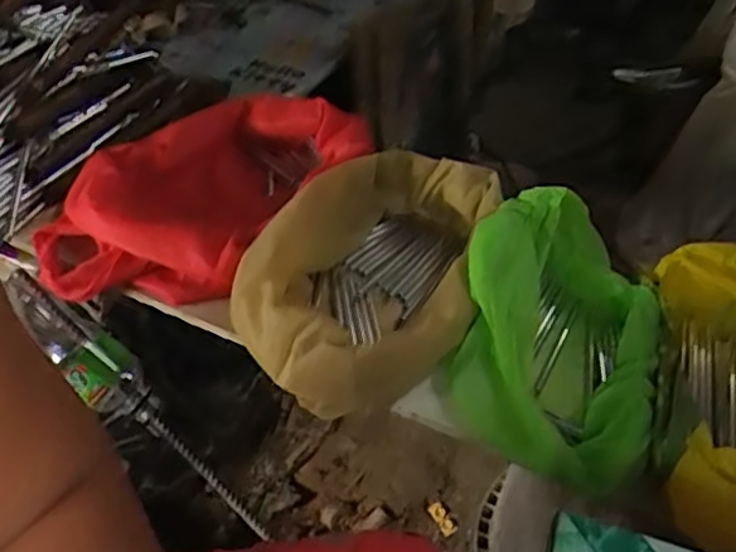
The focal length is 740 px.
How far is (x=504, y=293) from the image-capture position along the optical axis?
59.5cm

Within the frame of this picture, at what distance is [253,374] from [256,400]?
0.120 feet

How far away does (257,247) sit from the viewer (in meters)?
0.57

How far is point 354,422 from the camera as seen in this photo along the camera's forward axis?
0.95m

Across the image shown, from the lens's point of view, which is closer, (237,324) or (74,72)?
(237,324)

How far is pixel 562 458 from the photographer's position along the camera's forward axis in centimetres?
51.8

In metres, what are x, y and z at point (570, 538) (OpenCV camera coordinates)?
(0.091, 0.118, 0.330)

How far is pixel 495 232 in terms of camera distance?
0.62 meters

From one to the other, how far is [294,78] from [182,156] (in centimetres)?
23.6

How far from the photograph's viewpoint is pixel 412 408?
55.6 cm

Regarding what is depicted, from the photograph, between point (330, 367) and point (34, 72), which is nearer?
point (330, 367)

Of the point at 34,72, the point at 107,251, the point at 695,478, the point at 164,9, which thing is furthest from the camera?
the point at 164,9

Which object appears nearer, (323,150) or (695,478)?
(695,478)

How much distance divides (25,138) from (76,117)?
5.2 cm

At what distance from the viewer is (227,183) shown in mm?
699

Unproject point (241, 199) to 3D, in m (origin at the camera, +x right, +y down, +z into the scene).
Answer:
(-0.117, -0.071, 0.683)

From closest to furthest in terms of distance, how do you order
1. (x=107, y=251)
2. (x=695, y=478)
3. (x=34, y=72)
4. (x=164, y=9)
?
(x=695, y=478) < (x=107, y=251) < (x=34, y=72) < (x=164, y=9)

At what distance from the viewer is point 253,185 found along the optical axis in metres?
0.70

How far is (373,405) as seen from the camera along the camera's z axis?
0.55 meters

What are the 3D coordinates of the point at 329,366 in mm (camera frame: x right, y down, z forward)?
(-28, 65, 527)

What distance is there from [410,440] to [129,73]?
55.4cm

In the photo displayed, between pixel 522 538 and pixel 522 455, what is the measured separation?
185mm

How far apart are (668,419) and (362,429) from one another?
478 mm
